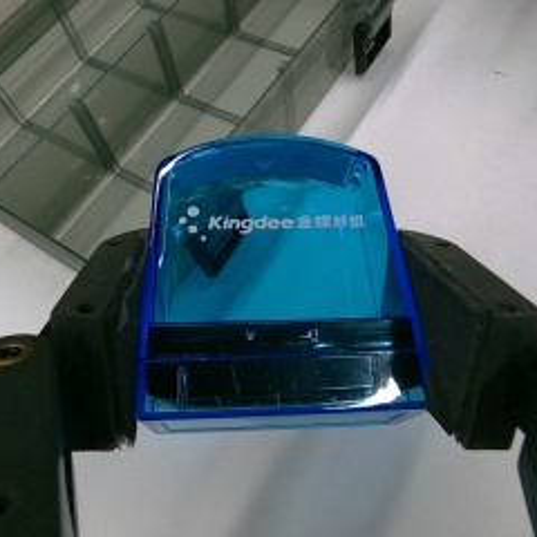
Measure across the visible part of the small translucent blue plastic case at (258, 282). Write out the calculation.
Real span ≈ 5.1 cm
Opposite edges: (146, 287), (405, 276)
Span in the image = √((405 - 146)² + (287 - 276)²) = 259 px
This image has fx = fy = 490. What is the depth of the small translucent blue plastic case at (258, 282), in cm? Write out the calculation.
Depth = focal length · real span / span in the image = 490 · 5.1 / 259 = 9.6 cm
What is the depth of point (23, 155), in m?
0.228
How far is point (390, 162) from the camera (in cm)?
19.8
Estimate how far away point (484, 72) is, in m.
0.214
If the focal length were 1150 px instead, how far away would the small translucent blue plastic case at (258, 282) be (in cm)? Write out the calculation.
Depth = focal length · real span / span in the image = 1150 · 5.1 / 259 = 22.6 cm
